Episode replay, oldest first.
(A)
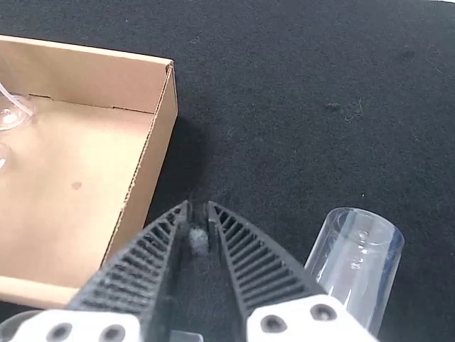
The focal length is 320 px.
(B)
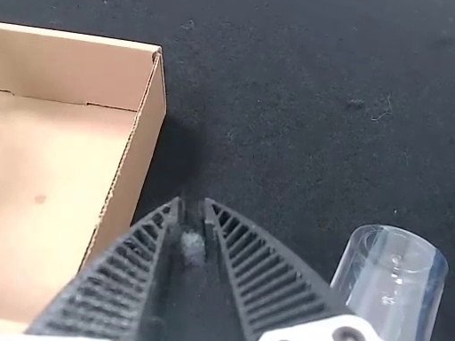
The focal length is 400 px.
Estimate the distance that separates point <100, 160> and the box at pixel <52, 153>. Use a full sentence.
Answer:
Point <100, 160> and the box at pixel <52, 153> sit about 1.1in from each other.
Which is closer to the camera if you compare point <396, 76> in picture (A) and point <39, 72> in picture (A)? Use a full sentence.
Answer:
Of point <396, 76> in picture (A) and point <39, 72> in picture (A), the shallower in depth is point <39, 72> in picture (A).
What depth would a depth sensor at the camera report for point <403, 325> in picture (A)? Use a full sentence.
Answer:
The camera is separated from point <403, 325> in picture (A) by 7.0in.
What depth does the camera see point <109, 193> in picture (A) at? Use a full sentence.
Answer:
Relative to the camera, point <109, 193> in picture (A) sits at a depth of 8.5in.
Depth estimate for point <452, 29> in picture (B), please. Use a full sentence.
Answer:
The camera is separated from point <452, 29> in picture (B) by 12.6in.
